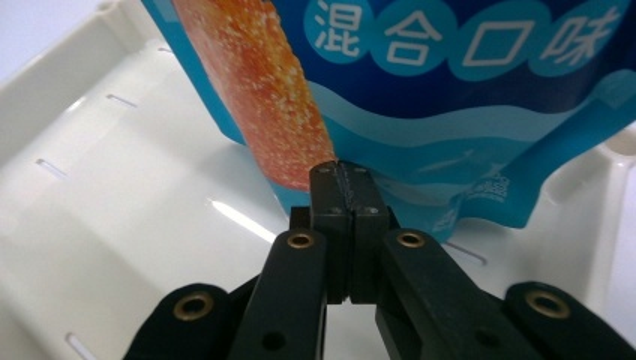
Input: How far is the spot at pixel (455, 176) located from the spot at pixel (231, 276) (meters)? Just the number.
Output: 0.11
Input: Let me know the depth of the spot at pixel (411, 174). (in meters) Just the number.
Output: 0.09
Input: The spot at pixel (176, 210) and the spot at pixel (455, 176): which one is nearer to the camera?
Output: spot at pixel (455, 176)
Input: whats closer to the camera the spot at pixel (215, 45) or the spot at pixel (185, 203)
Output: spot at pixel (215, 45)
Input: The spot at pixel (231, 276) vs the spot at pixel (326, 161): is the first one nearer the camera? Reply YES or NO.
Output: NO
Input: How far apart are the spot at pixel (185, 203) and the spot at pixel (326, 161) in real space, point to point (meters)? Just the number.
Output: 0.12
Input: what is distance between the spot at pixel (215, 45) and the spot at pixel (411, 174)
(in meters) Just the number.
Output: 0.07
